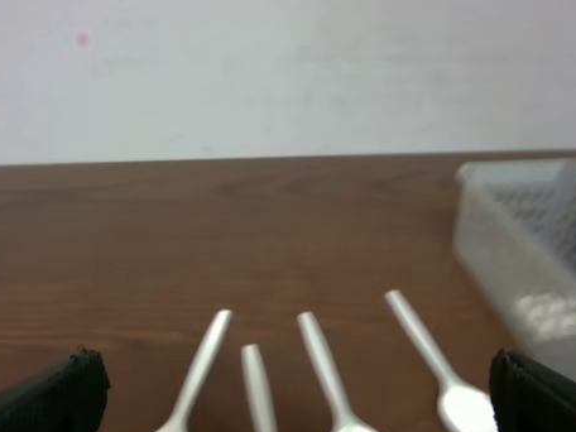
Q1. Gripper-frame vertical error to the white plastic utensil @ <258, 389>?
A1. A correction of 15.3 cm down.

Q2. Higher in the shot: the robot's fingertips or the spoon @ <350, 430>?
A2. In the shot, the robot's fingertips appear higher than the spoon @ <350, 430>.

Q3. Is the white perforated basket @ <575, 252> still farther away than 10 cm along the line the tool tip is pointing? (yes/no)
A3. Yes

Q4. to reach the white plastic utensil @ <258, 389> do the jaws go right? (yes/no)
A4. No

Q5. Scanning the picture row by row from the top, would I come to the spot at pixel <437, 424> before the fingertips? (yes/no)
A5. No.

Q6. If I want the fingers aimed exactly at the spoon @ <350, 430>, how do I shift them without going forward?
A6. Move 3.6 cm right and 15.1 cm down to align with the spoon @ <350, 430>.

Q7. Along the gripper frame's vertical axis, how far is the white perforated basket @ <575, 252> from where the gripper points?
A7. The up/down move of the end effector in its own frame that lines it up with the white perforated basket @ <575, 252> is 12.1 cm down.

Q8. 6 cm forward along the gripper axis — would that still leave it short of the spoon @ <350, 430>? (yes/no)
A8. Yes

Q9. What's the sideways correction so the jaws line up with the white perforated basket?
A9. I'd say 27.2 cm right.

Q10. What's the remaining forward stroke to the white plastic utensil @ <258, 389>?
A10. The white plastic utensil @ <258, 389>: 13.5 cm.

